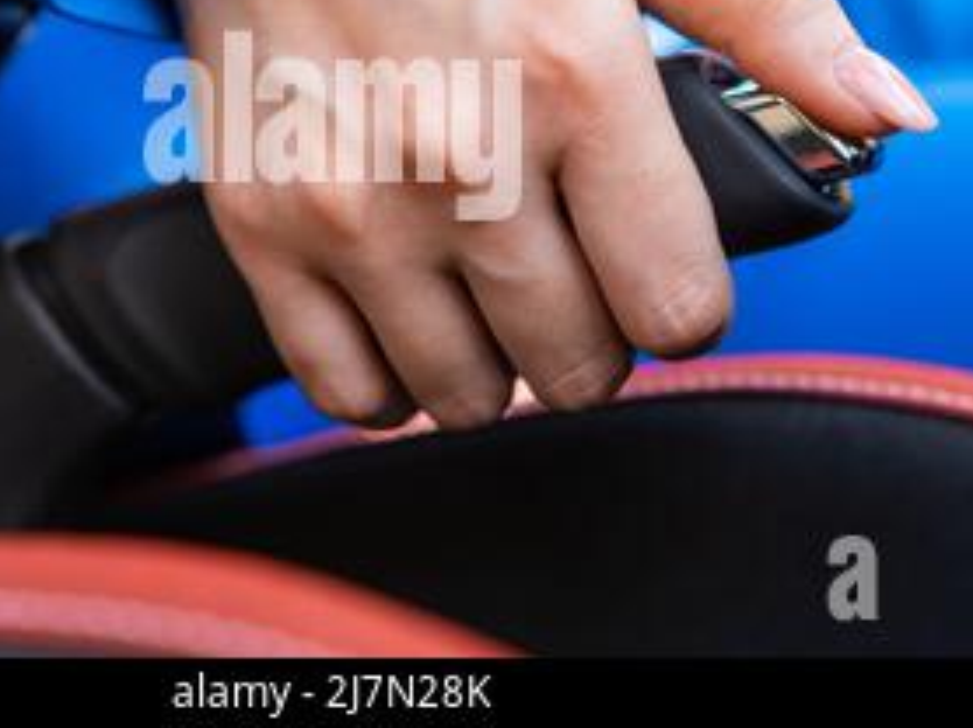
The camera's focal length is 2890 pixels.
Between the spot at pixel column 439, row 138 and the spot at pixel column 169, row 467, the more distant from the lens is the spot at pixel column 169, row 467.
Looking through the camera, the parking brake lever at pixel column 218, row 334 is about 0.534 meters away.
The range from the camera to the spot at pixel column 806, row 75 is 0.477 meters.
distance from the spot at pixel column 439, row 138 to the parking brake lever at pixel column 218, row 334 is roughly 0.087 meters
